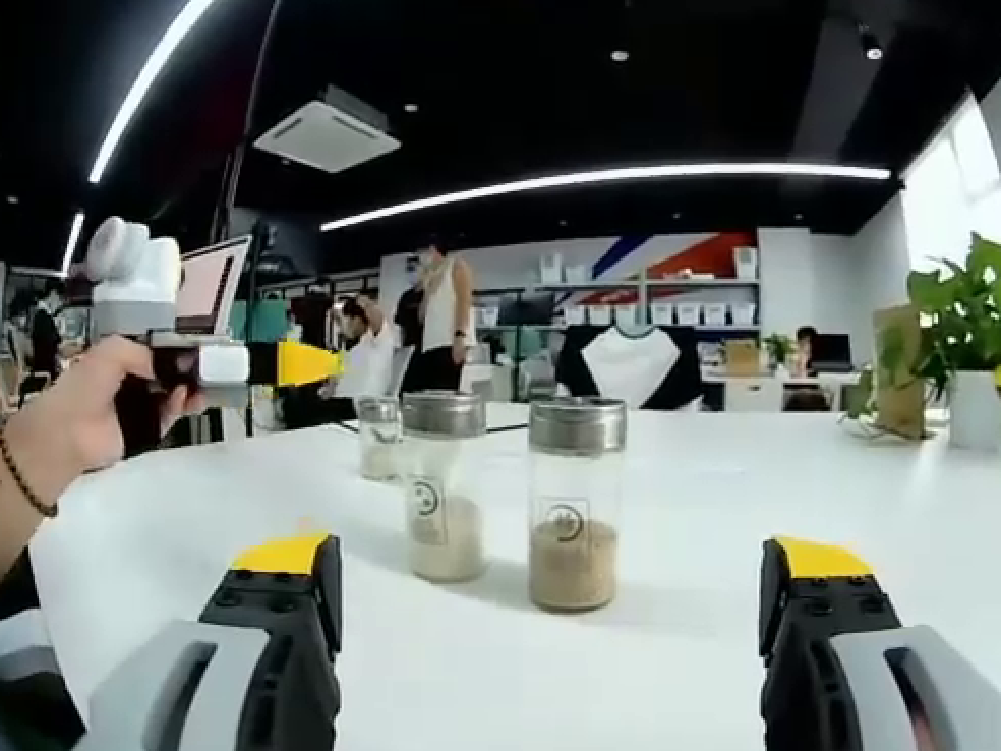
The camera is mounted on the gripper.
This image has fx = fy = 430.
Q: If you edit the photo so the small bottle located at [377, 412] and the seasoning bottle located at [576, 432] trade places, would the small bottle located at [377, 412] then be on the right or left of the seasoning bottle located at [576, 432]?
A: right
Q: If this photo were mirrored horizontally, which would appear on the right, the seasoning bottle located at [576, 432] or the small bottle located at [377, 412]?
A: the small bottle
